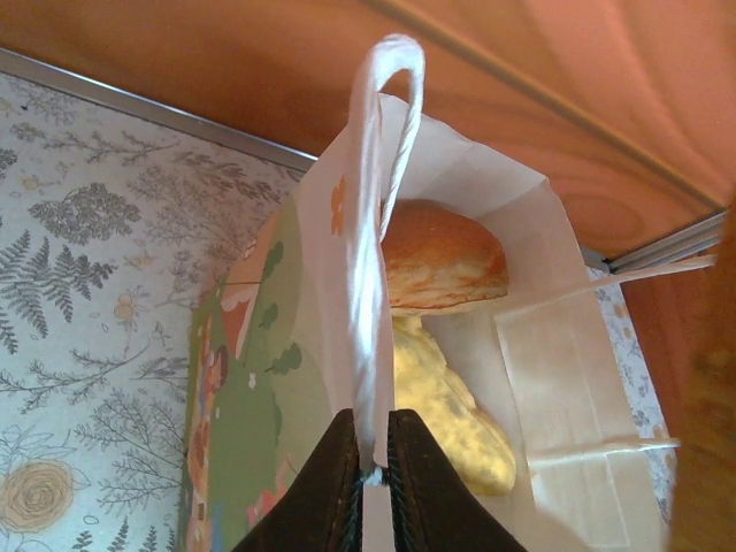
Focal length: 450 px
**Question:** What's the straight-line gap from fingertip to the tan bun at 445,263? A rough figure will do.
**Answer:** About 11 centimeters straight-line.

